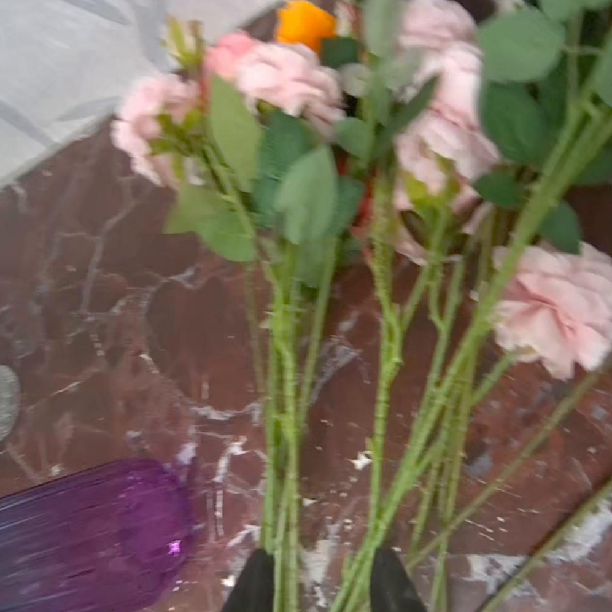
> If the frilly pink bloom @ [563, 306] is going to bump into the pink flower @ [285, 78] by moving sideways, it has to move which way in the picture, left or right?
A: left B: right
A
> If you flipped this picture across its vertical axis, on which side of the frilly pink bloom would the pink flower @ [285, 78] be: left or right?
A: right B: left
A
